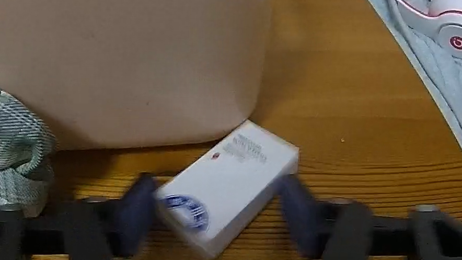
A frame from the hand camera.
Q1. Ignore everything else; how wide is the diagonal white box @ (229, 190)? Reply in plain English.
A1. Best guess: 0.033 m.

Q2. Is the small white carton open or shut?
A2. It looks shut.

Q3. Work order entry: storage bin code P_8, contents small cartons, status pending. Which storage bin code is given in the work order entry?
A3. P_8

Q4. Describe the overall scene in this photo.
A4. A wooden surface is seen from above, with a large beige or pinkish object at the top left and dark gripper fingers at the bottom. Some greenish-grey fabric is at the left edge, and part of a pair of white headphones shows on a light material at the top right. A small carton with printing on it is near the gripper.

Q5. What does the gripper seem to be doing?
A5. It seems to be picking up or putting down a small white carton.

